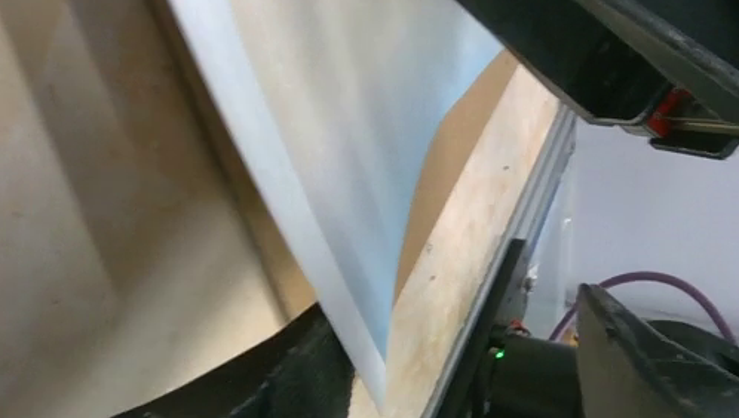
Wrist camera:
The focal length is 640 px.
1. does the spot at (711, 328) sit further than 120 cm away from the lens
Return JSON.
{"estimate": false}
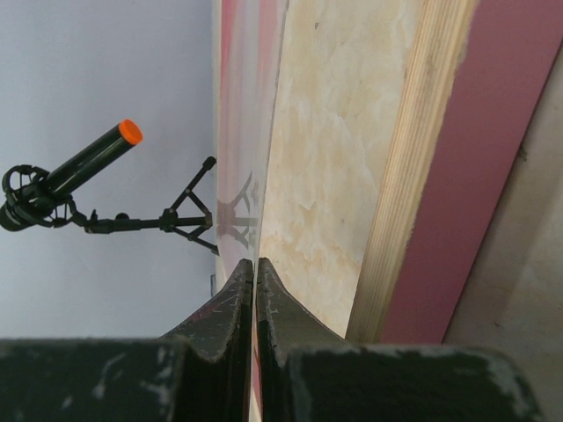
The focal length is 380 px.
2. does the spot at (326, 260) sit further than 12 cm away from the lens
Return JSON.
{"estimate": true}
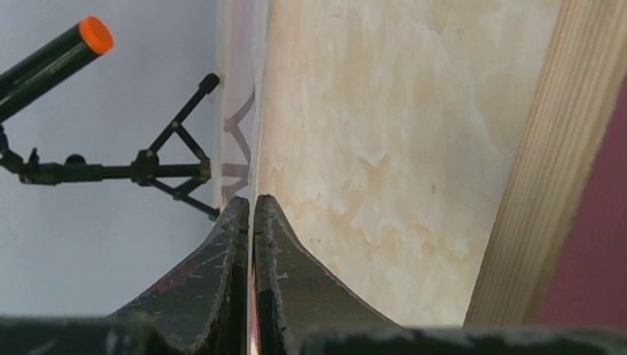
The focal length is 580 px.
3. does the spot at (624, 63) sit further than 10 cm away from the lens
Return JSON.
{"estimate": false}
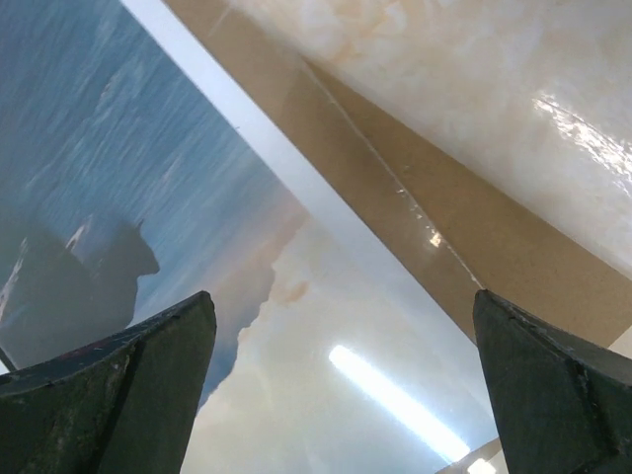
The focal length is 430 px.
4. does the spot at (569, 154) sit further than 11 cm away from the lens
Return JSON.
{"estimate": true}
